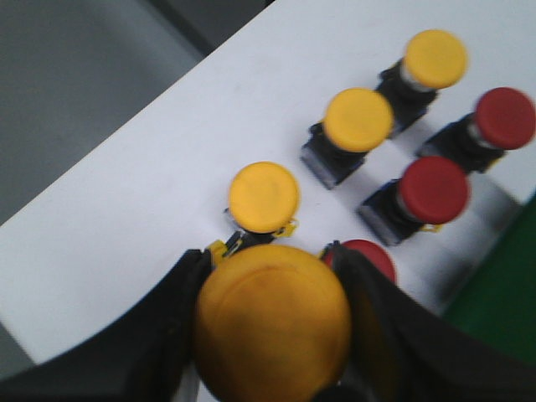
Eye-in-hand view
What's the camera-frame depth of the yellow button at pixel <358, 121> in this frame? 9 inches
